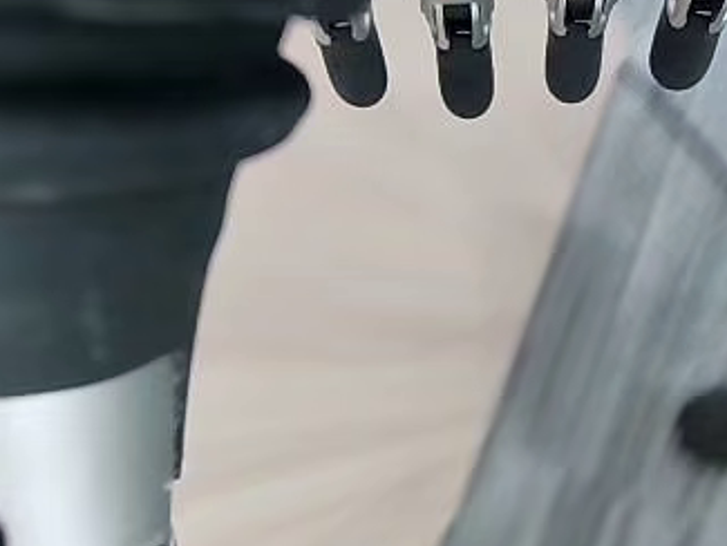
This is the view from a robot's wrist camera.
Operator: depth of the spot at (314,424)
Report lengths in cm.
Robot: About 28.8 cm
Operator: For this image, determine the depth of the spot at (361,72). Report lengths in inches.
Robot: About 6.1 in
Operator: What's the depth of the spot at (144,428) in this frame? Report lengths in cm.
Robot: About 7.6 cm
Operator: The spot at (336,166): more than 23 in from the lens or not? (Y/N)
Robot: N
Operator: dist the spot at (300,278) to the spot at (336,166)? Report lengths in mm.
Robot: About 40 mm
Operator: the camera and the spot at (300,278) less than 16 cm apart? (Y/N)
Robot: N
